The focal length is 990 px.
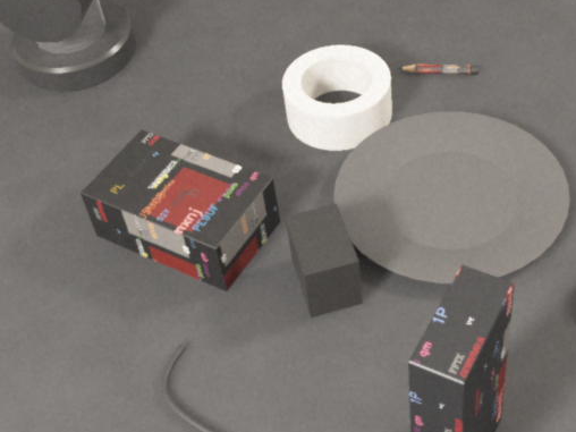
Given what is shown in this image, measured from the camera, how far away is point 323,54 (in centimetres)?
105.8

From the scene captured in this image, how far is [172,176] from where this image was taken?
3.074ft

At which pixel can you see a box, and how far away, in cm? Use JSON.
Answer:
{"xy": [460, 375], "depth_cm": 62.1}

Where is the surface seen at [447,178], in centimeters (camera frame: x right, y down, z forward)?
(15.9, -3.7, 97.8)

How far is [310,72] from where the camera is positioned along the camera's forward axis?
1.054m

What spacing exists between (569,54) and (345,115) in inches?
11.29

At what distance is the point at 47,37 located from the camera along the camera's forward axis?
3.578ft

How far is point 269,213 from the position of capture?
0.940 meters

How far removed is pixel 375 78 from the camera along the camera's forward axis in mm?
1023

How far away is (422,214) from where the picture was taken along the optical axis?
3.117 feet

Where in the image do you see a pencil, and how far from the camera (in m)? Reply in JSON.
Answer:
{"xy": [442, 69], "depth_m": 1.082}

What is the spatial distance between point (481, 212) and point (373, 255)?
0.392 ft

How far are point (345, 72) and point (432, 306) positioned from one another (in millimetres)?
310

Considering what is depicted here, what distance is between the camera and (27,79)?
1.147 meters

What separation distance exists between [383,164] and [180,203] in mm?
215

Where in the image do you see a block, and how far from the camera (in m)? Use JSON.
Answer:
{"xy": [324, 260], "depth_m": 0.851}

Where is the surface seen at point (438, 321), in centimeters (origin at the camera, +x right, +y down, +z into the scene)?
(9.9, 7.0, 65.0)
